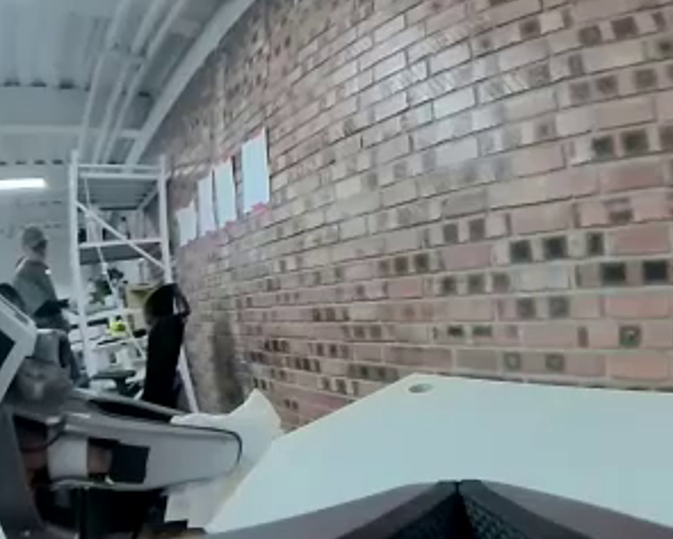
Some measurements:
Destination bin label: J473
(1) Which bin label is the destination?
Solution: J473
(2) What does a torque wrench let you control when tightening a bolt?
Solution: The torque applied
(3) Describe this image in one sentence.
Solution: A wide-angle view inside a workshop-like room shows a pale tabletop beside a brick wall, with a grey gripper-like part at left and white metal shelving and a person in the background.
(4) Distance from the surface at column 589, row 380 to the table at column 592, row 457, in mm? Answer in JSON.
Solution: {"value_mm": 270}
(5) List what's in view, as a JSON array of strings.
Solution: ["brick wall", "pale tabletop with a round hole", "white metal shelving", "sheets of paper taped to the wall", "person in the background", "grey mechanical part", "black item hanging by the shelving", "ceiling light"]
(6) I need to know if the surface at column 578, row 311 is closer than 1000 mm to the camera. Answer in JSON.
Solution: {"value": true}
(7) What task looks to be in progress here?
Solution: Unclear, no obvious task visible
